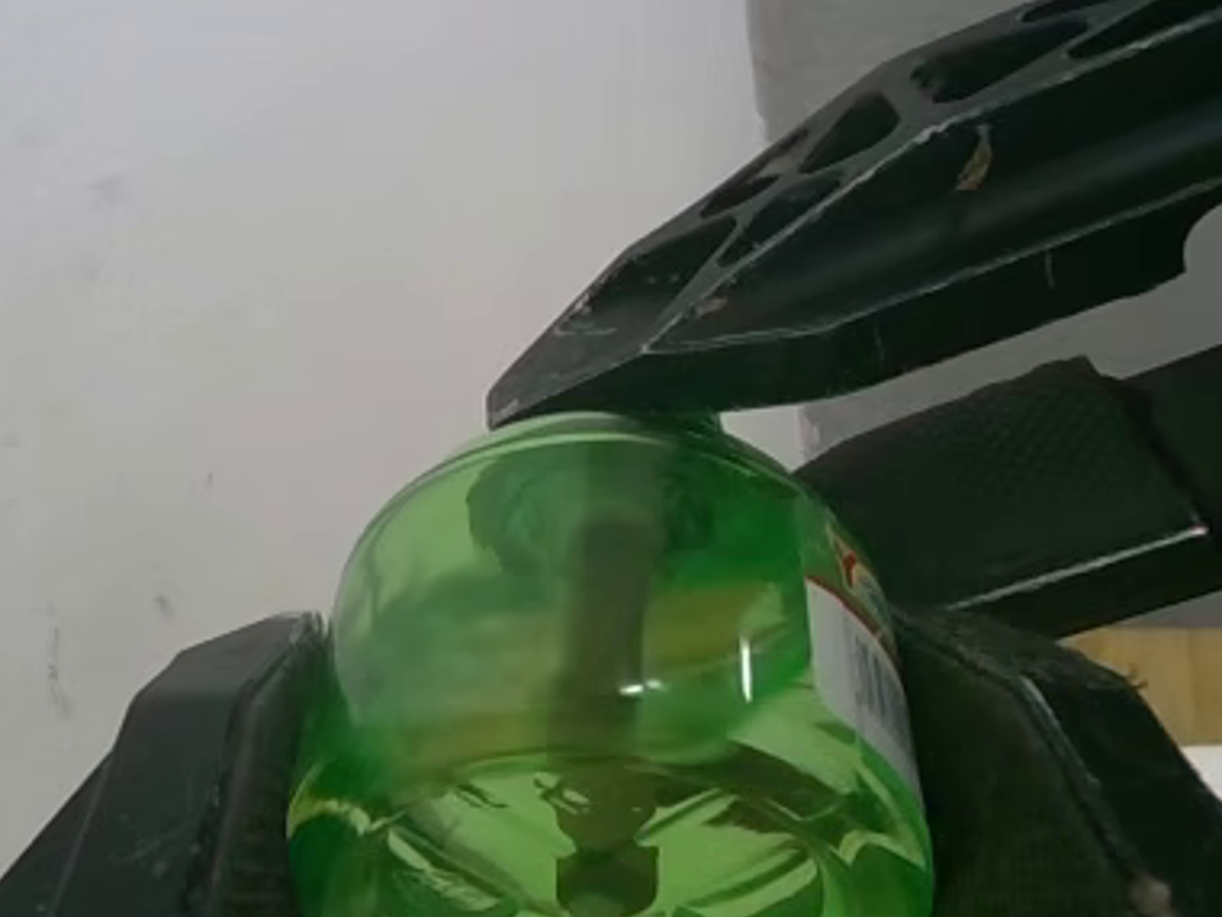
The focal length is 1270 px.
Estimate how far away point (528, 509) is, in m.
0.09
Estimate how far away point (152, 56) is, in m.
0.22
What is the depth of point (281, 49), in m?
0.25
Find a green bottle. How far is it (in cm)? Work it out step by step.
Pixel: (606, 815)
Endpoints: (310, 733), (905, 733)
Apparent size = 905 − 310 = 595 px
Real size ≈ 3.8 cm
Distance = focal length × real size / apparent size = 1270 × 3.8 / 595 = 8.1 cm
